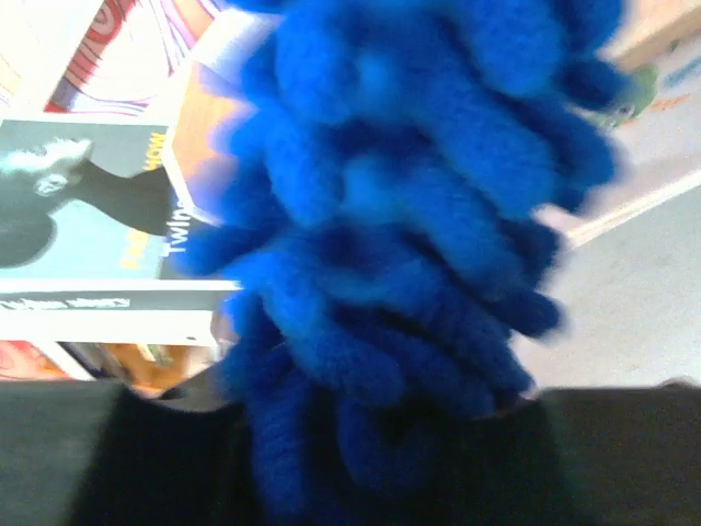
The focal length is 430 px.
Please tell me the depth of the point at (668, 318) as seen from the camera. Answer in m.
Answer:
roughly 0.364 m
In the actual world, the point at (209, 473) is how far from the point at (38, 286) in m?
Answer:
roughly 0.315 m
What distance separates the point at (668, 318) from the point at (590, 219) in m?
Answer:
roughly 0.142 m
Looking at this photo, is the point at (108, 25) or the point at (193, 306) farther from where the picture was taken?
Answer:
the point at (108, 25)
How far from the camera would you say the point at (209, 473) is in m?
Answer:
roughly 0.060 m
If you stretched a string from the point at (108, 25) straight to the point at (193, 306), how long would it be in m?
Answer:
roughly 0.465 m
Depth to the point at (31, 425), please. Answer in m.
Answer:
roughly 0.032 m
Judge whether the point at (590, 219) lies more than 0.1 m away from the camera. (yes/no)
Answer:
yes
